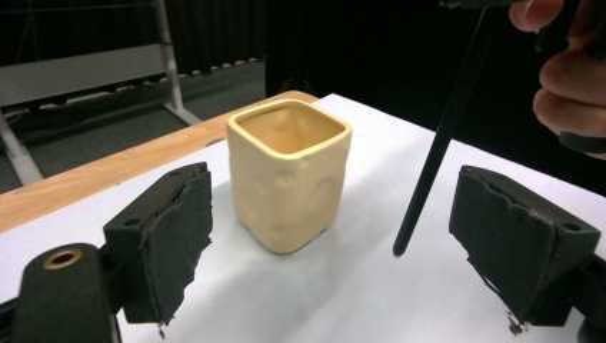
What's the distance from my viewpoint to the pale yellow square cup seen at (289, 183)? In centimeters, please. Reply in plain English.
Looking through the camera, the pale yellow square cup seen at (289, 183) is about 22.6 centimeters away.

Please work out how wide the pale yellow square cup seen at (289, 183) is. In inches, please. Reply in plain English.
From the image, the width of the pale yellow square cup seen at (289, 183) is estimated at 3.9 inches.

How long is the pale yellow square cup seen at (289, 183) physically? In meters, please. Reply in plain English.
At full length, the pale yellow square cup seen at (289, 183) measures close to 0.139 meters.

